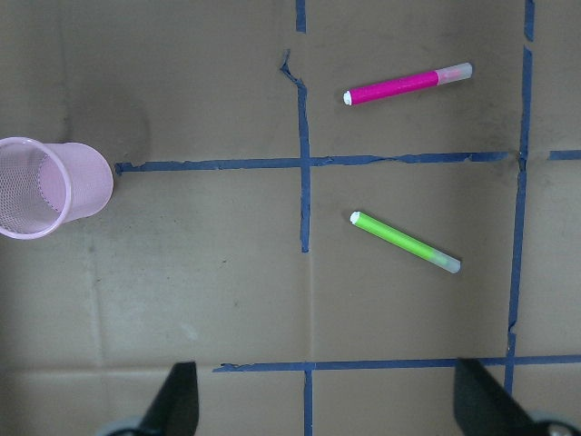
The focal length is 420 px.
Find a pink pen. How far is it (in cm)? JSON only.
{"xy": [390, 88], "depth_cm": 43.7}
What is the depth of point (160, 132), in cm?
45.5
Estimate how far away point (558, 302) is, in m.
0.483
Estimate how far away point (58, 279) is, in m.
0.481
